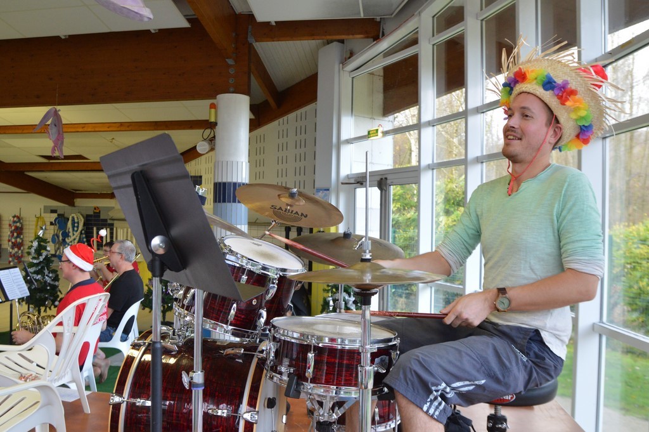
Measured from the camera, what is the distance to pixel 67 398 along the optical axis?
3.46 m

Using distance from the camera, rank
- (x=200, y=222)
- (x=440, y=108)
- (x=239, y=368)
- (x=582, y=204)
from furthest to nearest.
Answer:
(x=440, y=108) > (x=239, y=368) > (x=582, y=204) > (x=200, y=222)

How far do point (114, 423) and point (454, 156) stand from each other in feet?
12.6

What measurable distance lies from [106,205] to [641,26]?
60.2ft

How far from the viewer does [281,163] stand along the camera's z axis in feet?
30.1

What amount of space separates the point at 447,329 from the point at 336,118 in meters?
5.42

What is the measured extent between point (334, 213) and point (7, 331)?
523cm

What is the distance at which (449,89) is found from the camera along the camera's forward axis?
519 centimetres

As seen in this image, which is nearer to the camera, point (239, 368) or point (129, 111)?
point (239, 368)

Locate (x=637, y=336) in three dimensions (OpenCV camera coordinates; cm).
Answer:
(158, 61, 266)

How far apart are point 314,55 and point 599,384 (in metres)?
6.13

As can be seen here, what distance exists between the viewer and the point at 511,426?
2984 mm

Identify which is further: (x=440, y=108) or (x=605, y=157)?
(x=440, y=108)

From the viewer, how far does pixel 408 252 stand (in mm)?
5867

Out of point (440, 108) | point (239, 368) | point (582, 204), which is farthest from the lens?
point (440, 108)

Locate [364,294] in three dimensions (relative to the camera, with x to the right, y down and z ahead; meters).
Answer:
(0.12, 0.24, 1.60)

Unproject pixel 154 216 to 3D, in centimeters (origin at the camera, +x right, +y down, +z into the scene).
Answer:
(-48, 0, 148)

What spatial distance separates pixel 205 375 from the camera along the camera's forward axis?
7.19 ft

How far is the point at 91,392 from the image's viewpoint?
365 centimetres

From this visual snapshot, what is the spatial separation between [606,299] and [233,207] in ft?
15.1

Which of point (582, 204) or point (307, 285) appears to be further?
point (307, 285)

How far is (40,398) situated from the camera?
1998 mm

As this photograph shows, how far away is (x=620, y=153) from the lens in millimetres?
2893
